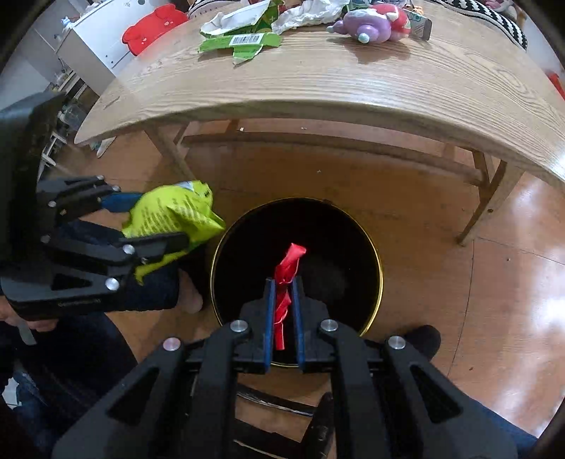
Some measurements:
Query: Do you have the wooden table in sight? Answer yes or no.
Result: yes
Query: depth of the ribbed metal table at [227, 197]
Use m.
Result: no ribbed metal table in view
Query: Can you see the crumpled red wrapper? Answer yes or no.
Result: yes
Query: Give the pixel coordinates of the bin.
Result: [378, 261]
